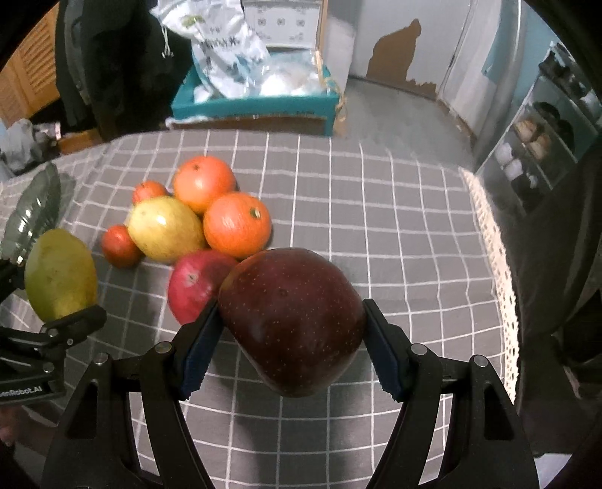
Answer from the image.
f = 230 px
**distance camera the dark red apple at pixel 291,316**
79 millimetres

**Depth estimate for point 392,295, please.**
214 millimetres

**Say how far point 392,295 is from the dark red apple at pixel 291,316.**
171 millimetres

**How much distance separates the camera from point 488,260?**
209 millimetres

